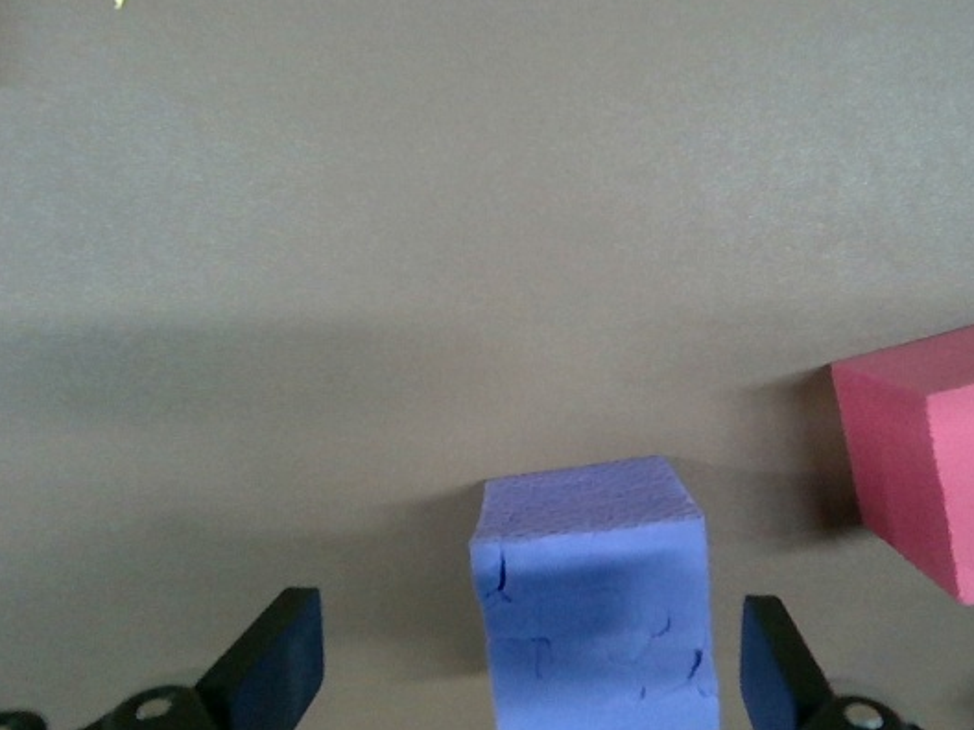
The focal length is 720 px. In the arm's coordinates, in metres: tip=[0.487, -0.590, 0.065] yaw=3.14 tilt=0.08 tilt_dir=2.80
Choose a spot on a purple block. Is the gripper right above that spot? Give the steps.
Purple block: at (585, 555)
Where the gripper would land: (532, 605)
Gap right in the image ≈ 0.013 m
Gap up in the image ≈ 0.013 m
Image right, in the arm's axes = (cos(yaw), sin(yaw)) = (cos(3.14), sin(3.14)) = (-1.000, 0.002)
Image up, in the arm's axes = (-sin(yaw), cos(yaw)) = (-0.002, -1.000)
Move = gap right × image right + gap up × image up = 0.013 × (-1.000, 0.002) + 0.013 × (-0.002, -1.000) = (-0.013, -0.013) m
New position = tip + move = (0.487, -0.590) + (-0.013, -0.013) = (0.474, -0.603) m
Length of the move = √((-0.013)² + (-0.013)²) = 0.018 m
Lined up (within 0.02 m)? 0.018 < 0.02, so yes
